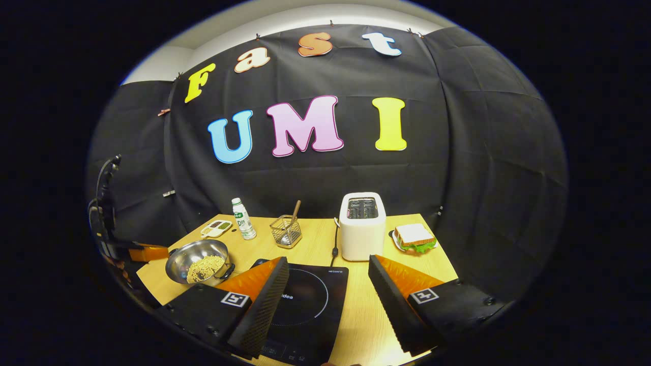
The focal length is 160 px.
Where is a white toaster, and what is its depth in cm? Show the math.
Pixel: (361, 225)
Opposite edges: (339, 226), (385, 226)
Apparent span = 385 - 339 = 46 px
Physical span ≈ 11.4 cm
Distance = focal length * physical span / apparent span = 160 * 11.4 / 46 = 39.7 cm
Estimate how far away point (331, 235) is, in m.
0.60
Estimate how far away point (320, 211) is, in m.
0.85
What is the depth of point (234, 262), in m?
0.46
